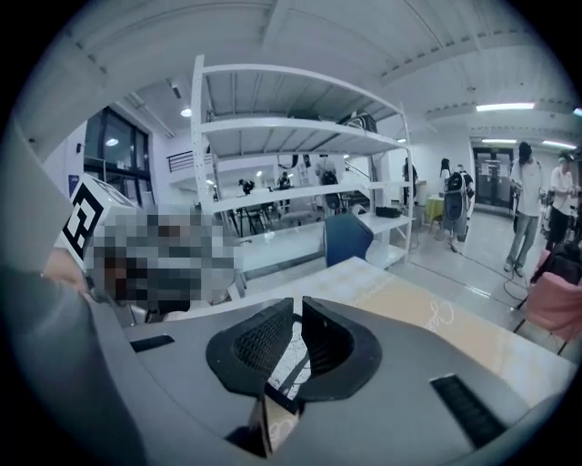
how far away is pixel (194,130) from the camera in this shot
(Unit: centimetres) 50cm
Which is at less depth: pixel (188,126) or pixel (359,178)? pixel (359,178)
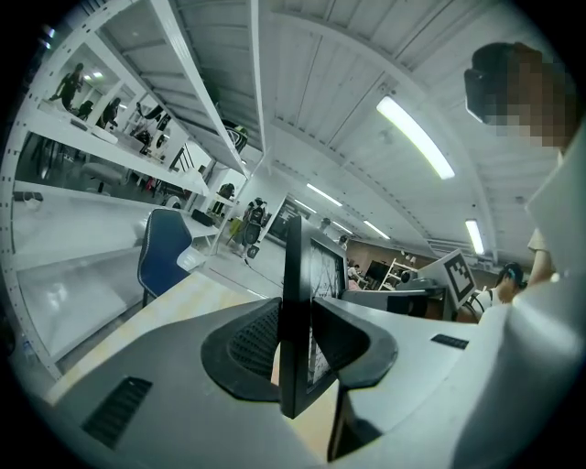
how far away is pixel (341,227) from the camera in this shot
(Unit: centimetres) 502cm
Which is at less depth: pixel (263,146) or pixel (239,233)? pixel (263,146)
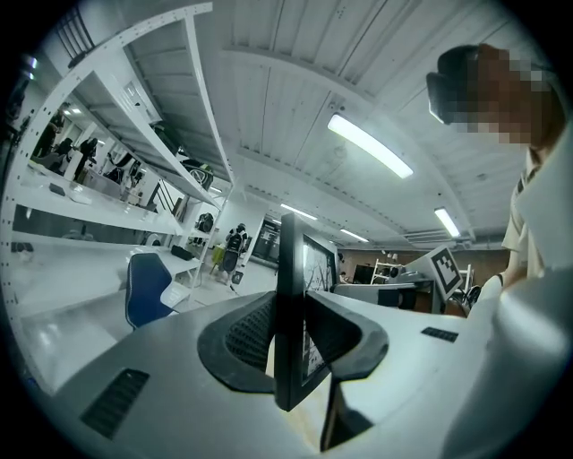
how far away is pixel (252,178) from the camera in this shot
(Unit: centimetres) 406cm
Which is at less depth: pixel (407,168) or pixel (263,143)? pixel (407,168)
